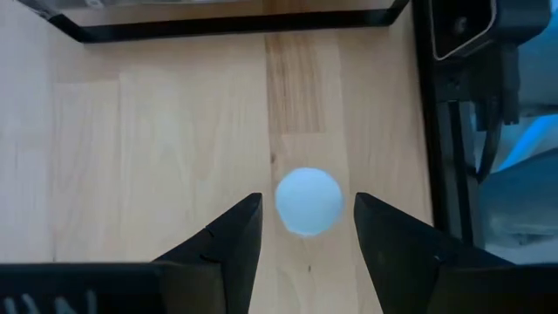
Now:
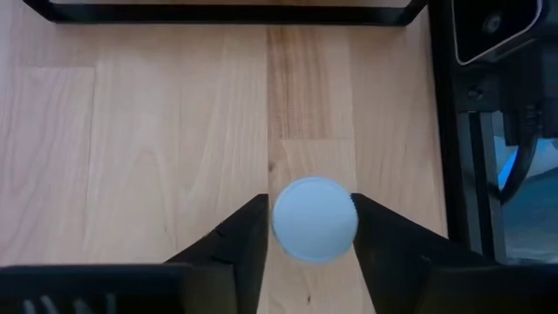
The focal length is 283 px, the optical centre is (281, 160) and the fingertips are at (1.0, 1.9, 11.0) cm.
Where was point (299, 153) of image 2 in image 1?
[297, 145]
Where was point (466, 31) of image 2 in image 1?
[442, 30]
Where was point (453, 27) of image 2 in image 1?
[431, 25]
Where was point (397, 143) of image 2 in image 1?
[383, 132]
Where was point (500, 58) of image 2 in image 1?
[469, 54]
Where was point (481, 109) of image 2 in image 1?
[459, 99]
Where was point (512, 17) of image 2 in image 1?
[474, 20]
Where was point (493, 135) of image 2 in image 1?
[469, 122]
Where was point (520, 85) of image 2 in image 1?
[486, 78]
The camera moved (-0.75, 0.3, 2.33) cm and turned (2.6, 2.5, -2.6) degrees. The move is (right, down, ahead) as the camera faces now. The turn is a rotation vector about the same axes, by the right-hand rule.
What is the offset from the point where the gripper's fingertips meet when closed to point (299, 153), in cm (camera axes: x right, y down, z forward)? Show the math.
Match in image 1: (297, 145)
Lens distortion: small
With the camera's turn undone = (297, 145) rotated by (-2.6, -2.5, 2.6) degrees = (285, 158)
Shift in x = 285 − 299 = -14 px
Pixels from centre = 285 − 281 = 4 px
Depth = (focal length × move right − pixels from centre × move ahead) ÷ shift = (283 × (-0.75) − 4 × 2.33) ÷ (-14) = (-212.25 − 9.32) ÷ (-14) = -221.57 ÷ (-14) = 15.8 cm
Right of the camera = (x − centre x) × depth ÷ focal length = (299 − 281) × 15.8 ÷ 283 = 1.0 cm
Down from the camera = (y − centre y) × depth ÷ focal length = (153 − 160) × 15.8 ÷ 283 = -0.4 cm
From the fingertips = (right, down, depth) − fingertips = (1.0, -0.4, 15.8) − (1.0, 1.9, 11.0) = (0.0, -2.3, 4.8) cm
Between the fingers? no
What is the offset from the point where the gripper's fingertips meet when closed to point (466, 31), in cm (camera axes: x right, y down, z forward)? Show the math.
Match in image 1: (442, 30)
Lens distortion: small
With the camera's turn undone = (442, 30) rotated by (-2.6, -2.5, 2.6) degrees = (428, 55)
Shift in x = 428 − 466 = -38 px
Pixels from centre = 428 − 281 = 147 px
Depth = (focal length × move right − pixels from centre × move ahead) ÷ shift = (283 × (-0.75) − 147 × 2.33) ÷ (-38) = (-212.25 − 342.51) ÷ (-38) = -554.76 ÷ (-38) = 14.6 cm
Right of the camera ≈ 9.7 cm
Down from the camera ≈ -6.7 cm
From the fingertips = (right, down, depth) − fingertips = (9.7, -6.7, 14.6) − (1.0, 1.9, 11.0) = (8.7, -8.6, 3.6) cm
Between the fingers? no
